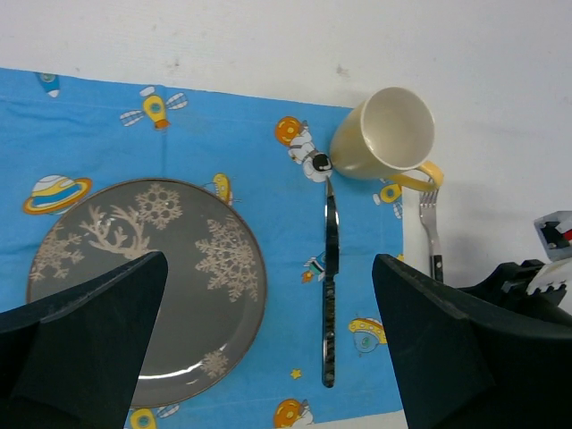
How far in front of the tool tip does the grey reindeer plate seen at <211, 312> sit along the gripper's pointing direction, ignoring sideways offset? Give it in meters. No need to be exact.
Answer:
Still 0.07 meters.
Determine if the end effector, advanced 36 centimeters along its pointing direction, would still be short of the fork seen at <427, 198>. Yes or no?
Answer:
No.
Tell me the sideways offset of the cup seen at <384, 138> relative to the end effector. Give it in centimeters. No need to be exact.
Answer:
Maybe 11 centimeters to the right.
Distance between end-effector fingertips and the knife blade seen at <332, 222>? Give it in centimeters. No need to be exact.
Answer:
It measures 26 centimeters.
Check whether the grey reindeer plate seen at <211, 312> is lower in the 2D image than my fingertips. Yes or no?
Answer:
Yes.
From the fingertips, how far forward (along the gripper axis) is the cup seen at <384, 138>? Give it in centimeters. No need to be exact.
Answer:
22 centimeters from the fingertips.
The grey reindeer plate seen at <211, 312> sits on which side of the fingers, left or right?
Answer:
Should be left.
